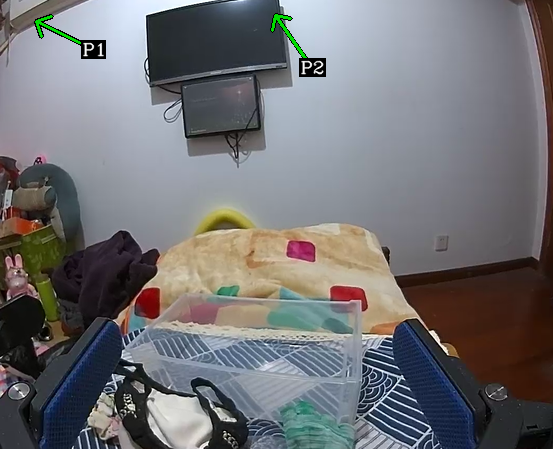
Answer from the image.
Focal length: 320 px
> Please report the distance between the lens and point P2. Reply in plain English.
Maybe 1.41 meters.
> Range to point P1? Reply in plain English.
The camera is 1.41 meters from point P1.
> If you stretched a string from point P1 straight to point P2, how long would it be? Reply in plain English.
Estimated: 1.63 meters.
